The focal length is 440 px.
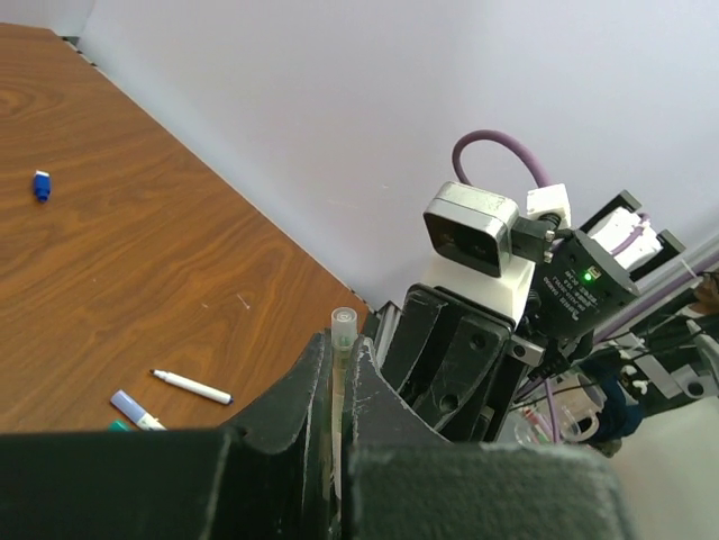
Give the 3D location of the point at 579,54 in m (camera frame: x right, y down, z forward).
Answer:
(0.306, -0.315, 0.623)

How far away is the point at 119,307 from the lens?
17.37 inches

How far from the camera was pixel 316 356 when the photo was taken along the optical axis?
0.119m

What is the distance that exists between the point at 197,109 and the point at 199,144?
6.1 centimetres

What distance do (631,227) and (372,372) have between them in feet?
1.520

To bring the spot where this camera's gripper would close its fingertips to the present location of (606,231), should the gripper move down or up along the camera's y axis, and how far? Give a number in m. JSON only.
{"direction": "up", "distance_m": 0.069}

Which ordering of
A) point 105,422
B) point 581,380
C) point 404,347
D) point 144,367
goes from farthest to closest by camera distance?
point 581,380, point 144,367, point 105,422, point 404,347

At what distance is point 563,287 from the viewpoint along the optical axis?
269 millimetres

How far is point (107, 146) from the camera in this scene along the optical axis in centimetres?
60.2

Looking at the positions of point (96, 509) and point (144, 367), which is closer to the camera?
point (96, 509)

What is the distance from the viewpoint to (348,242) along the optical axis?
82.8 cm

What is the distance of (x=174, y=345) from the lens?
457 mm

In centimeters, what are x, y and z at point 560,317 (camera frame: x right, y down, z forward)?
(12.1, 2.8, 27.3)

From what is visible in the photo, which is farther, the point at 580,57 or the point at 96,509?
the point at 580,57

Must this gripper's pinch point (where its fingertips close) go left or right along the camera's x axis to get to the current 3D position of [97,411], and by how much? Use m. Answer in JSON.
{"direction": "left", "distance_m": 0.216}

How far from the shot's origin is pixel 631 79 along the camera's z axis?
622 millimetres

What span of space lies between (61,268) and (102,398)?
0.480 feet

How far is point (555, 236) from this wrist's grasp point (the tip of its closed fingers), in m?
0.135

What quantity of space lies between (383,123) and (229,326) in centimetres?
41.8

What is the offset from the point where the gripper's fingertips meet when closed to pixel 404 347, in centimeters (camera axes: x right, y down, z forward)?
(2.8, 1.4, 8.3)

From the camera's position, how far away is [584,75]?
0.633 meters

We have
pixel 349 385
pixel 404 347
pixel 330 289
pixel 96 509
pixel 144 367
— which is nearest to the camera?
pixel 96 509

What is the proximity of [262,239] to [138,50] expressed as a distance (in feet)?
1.350

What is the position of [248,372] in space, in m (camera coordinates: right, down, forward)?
(-0.135, 0.114, 0.501)

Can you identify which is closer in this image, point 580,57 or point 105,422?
point 105,422

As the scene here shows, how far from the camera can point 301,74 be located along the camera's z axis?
723mm

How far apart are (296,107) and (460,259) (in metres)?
0.607
